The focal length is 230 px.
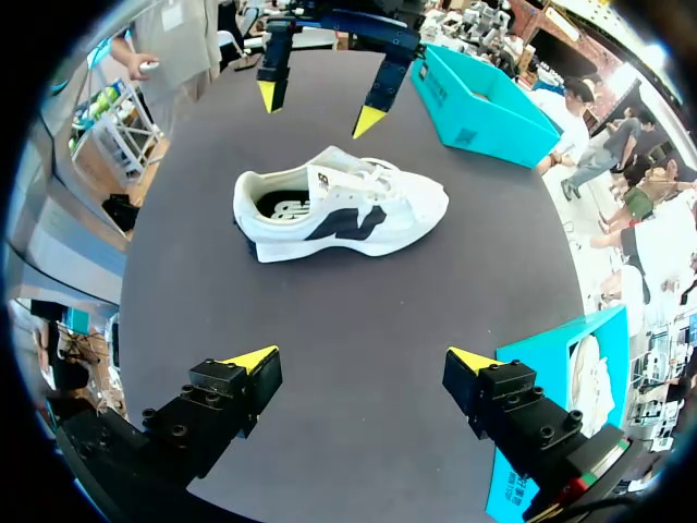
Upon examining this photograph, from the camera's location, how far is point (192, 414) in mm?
44

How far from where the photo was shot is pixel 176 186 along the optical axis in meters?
0.31

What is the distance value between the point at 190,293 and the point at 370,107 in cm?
32.9

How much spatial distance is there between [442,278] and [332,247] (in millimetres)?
165

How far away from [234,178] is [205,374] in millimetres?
374

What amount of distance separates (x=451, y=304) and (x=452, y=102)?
0.39m

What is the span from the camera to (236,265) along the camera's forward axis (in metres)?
0.29

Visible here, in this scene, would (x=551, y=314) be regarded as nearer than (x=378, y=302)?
No

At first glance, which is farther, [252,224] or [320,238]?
[320,238]

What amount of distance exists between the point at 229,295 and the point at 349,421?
230mm

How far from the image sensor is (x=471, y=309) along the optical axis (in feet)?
1.03

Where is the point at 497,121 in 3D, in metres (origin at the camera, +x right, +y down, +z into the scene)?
(0.270, -0.296, 0.335)

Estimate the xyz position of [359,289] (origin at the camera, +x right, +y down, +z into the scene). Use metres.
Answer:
(-0.004, 0.028, 0.303)

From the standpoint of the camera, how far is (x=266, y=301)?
0.28m

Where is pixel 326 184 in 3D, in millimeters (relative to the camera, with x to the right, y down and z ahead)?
(-39, -87, 225)

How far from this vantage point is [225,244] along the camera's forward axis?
0.969 feet

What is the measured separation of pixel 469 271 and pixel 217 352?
1.276 ft

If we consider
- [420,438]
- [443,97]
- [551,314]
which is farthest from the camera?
[443,97]

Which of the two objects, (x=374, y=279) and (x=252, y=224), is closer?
(x=252, y=224)

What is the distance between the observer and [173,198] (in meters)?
0.30

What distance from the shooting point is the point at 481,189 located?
0.40 meters

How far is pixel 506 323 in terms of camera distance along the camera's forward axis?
316 mm

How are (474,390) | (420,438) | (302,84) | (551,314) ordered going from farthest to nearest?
1. (302,84)
2. (551,314)
3. (420,438)
4. (474,390)
